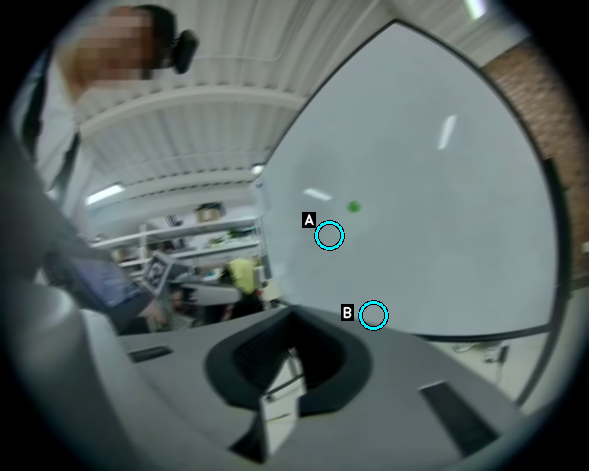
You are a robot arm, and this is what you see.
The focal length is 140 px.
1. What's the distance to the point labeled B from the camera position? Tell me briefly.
About 36.2 cm from the camera.
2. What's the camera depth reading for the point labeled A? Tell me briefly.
Roughly 48.3 cm from the viewpoint.
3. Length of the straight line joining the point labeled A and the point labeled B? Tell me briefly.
Roughly 30.2 cm in a straight line.
